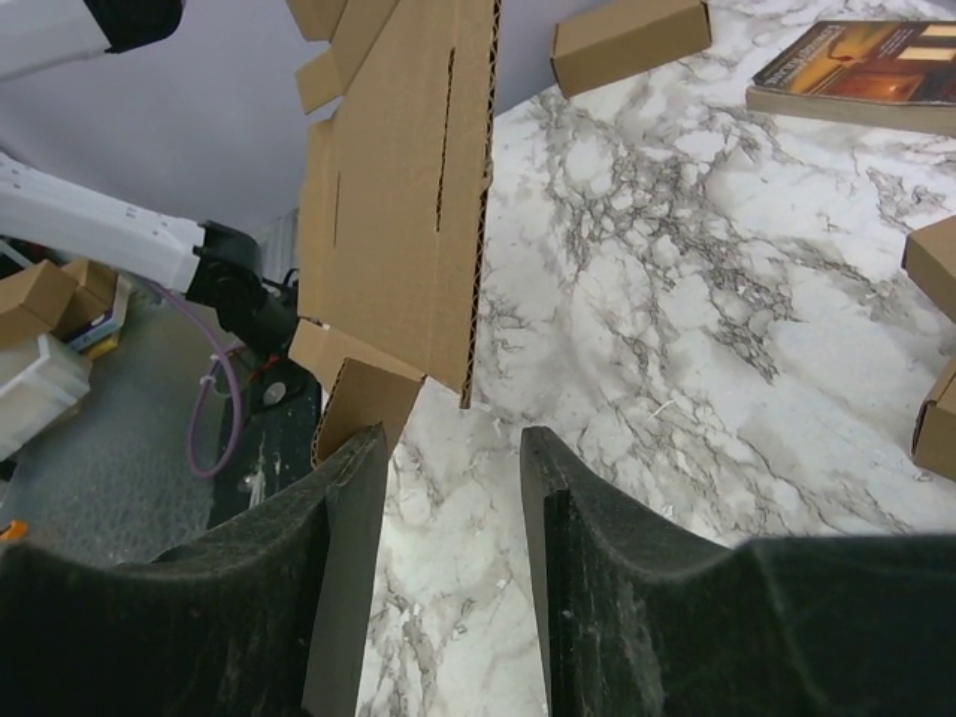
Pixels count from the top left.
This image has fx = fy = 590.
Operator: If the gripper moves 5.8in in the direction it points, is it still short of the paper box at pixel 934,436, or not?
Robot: nope
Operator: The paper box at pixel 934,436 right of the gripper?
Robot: yep
